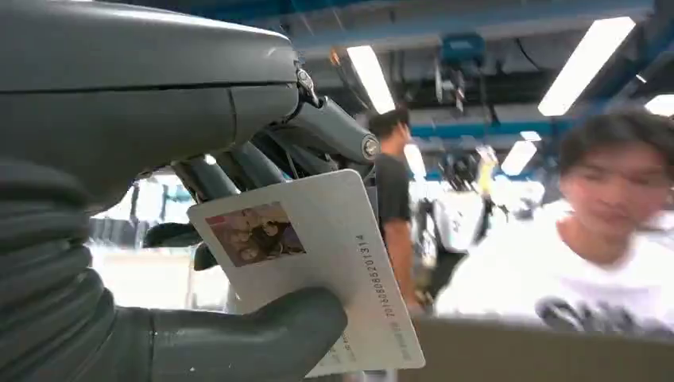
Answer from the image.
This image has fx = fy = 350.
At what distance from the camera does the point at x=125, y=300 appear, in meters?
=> The camera sees the point at x=125, y=300 at a depth of 0.569 meters.
